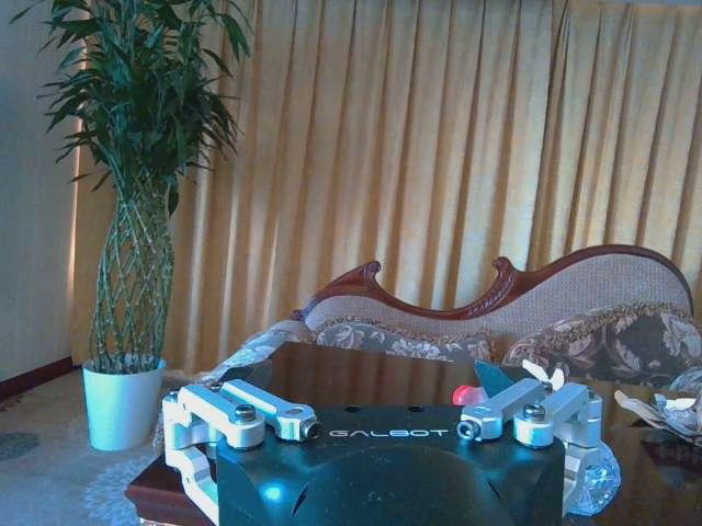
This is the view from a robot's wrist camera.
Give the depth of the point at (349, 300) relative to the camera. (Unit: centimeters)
Estimated at 187.1 centimeters.
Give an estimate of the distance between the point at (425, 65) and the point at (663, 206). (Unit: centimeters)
Around 150.6 centimeters, point to point.
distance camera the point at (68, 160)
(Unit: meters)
That's 2.351 meters.
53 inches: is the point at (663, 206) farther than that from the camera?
yes
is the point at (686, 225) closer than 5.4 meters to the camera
yes
